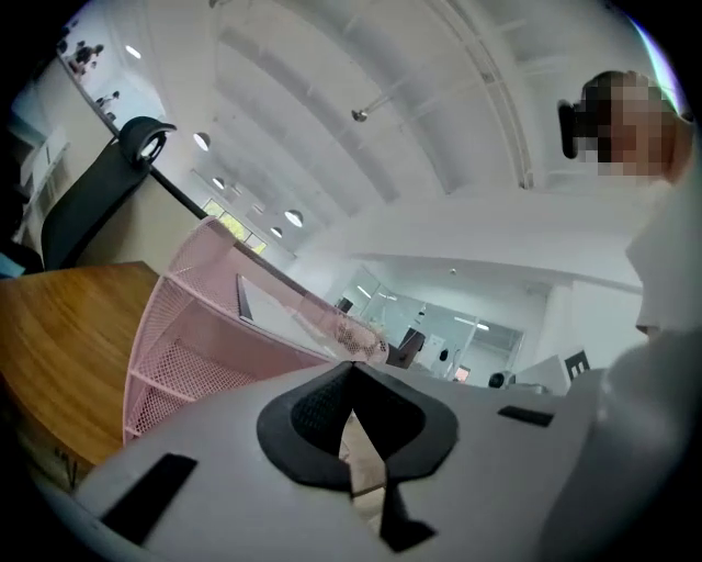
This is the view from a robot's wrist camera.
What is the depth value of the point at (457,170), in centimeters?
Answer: 199.9 cm
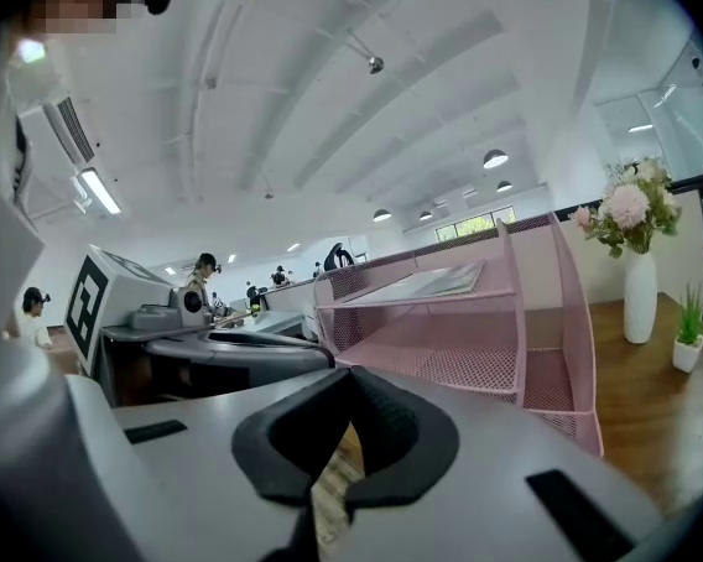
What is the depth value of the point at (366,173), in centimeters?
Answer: 459.8 cm
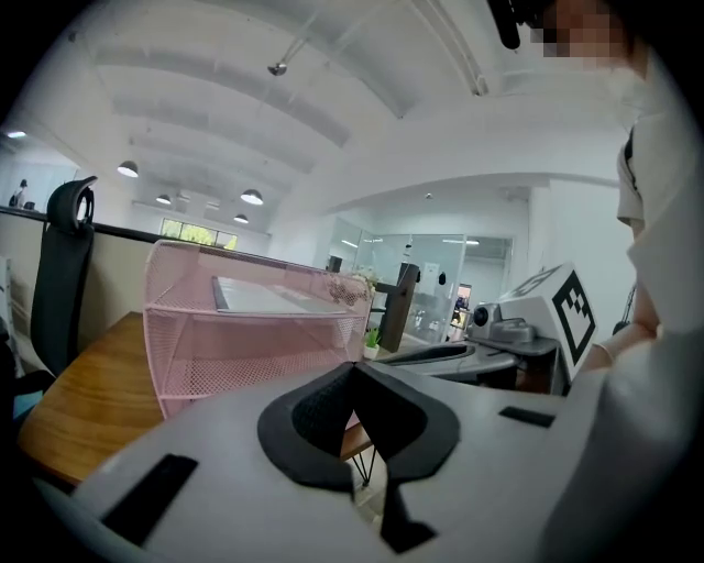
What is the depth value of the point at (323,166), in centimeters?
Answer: 332.5 cm
